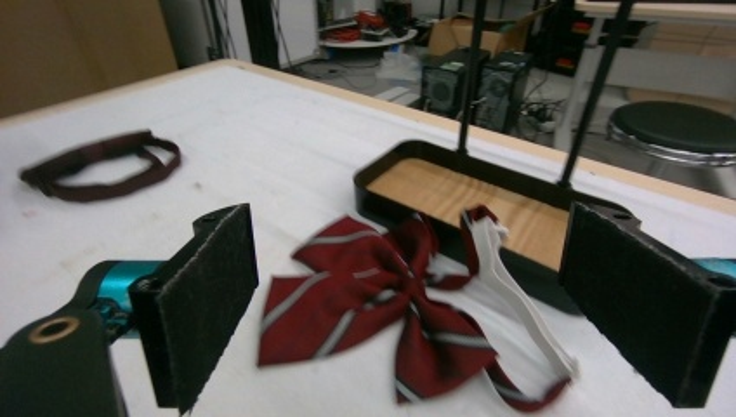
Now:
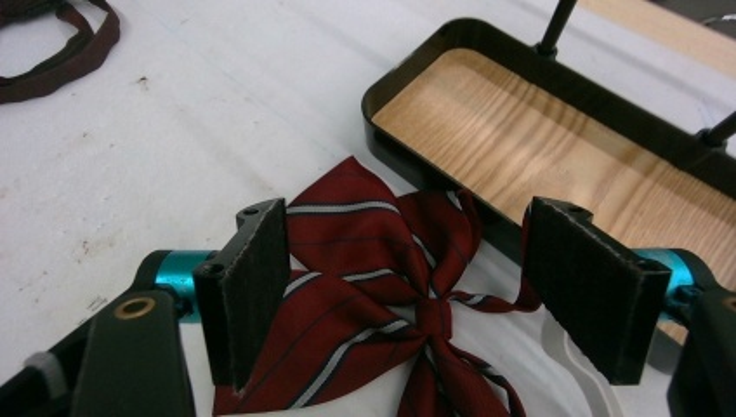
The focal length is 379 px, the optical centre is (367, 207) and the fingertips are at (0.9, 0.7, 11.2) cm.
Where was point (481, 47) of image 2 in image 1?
[423, 156]
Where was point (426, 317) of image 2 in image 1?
[407, 285]
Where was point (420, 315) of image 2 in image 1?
[403, 285]
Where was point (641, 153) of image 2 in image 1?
[532, 202]
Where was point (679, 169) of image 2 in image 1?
[556, 207]
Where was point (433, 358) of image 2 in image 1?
[416, 309]
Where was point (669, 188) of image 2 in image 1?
[552, 217]
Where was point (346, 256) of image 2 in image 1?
[348, 264]
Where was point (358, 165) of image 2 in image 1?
[351, 218]
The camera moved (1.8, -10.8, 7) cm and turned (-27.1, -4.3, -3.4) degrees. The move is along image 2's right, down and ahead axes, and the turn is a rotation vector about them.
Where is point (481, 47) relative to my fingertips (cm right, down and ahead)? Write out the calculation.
Same point in image 1: (423, 156)
Lens distortion: small
Without the rotation = (423, 156) rotated by (27.1, 4.3, 3.4) degrees = (478, -53)
Disparity in y = -53 − 47 = -100 px
Pixels from centre = -53 − 207 = -260 px
Depth = (focal length × move down − pixels from centre × move ahead) ÷ disparity = (379 × (-10.8) − (-260) × 7) ÷ (-100) = (-4093.2 − (-1820)) ÷ (-100) = -2273.2 ÷ (-100) = 22.7 cm
Right of the camera = (x − centre x) × depth ÷ focal length = (481 − 367) × 22.7 ÷ 379 = 6.8 cm
Down from the camera = (y − centre y) × depth ÷ focal length = (47 − 207) × 22.7 ÷ 379 = -9.6 cm
From the fingertips = (right, down, depth) − fingertips = (6.8, -9.6, 22.7) − (0.9, 0.7, 11.2) = (5.9, -10.3, 11.5) cm
Between the fingers? no
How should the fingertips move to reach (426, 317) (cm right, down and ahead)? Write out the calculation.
Same point in image 1: (407, 285)
Lens distortion: small
Without the rotation = (407, 285) rotated by (27.1, 4.3, 3.4) degrees = (438, 105)
Disparity in y = 105 − 317 = -212 px
Pixels from centre = 105 − 207 = -102 px
Depth = (focal length × move down − pixels from centre × move ahead) ÷ disparity = (379 × (-10.8) − (-102) × 7) ÷ (-212) = (-4093.2 − (-714)) ÷ (-212) = -3379.2 ÷ (-212) = 15.9 cm
Right of the camera = (x − centre x) × depth ÷ focal length = (426 − 367) × 15.9 ÷ 379 = 2.5 cm
Down from the camera = (y − centre y) × depth ÷ focal length = (317 − 207) × 15.9 ÷ 379 = 4.6 cm
From the fingertips = (right, down, depth) − fingertips = (2.5, 4.6, 15.9) − (0.9, 0.7, 11.2) = (1.6, 3.9, 4.7) cm
Between the fingers? no
